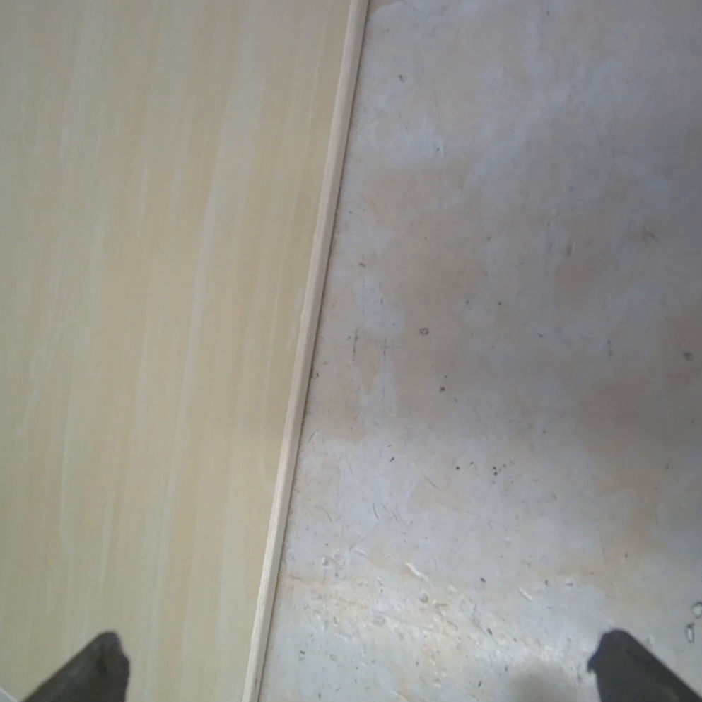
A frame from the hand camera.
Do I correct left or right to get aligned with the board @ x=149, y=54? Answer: It's left for the board @ x=149, y=54.
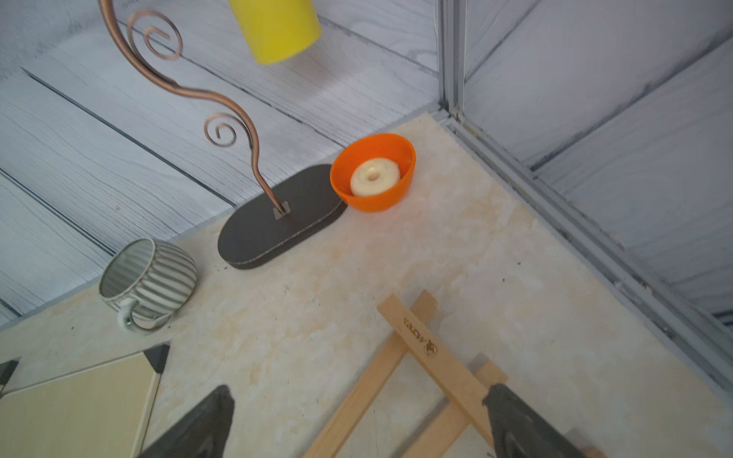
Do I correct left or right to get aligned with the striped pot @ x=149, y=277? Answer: It's left for the striped pot @ x=149, y=277.
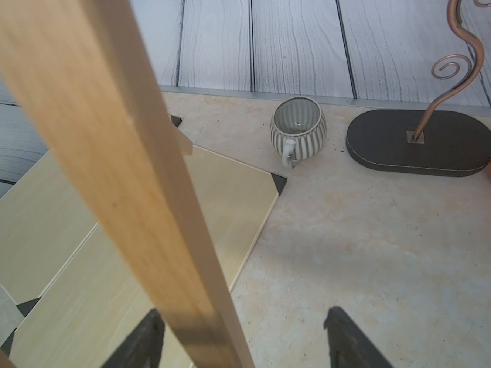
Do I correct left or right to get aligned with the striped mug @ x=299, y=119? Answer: It's right for the striped mug @ x=299, y=119.
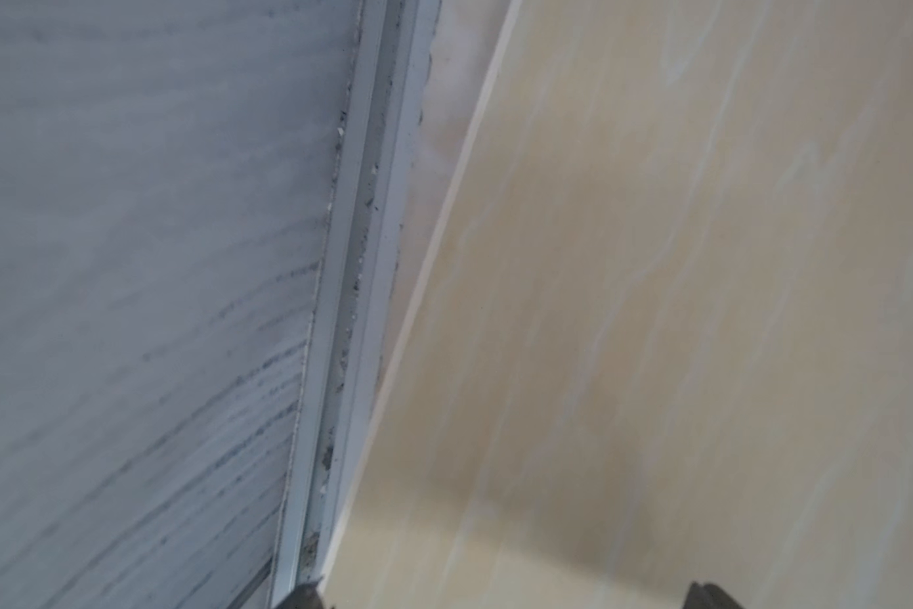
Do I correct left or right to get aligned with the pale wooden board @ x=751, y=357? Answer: It's right for the pale wooden board @ x=751, y=357.
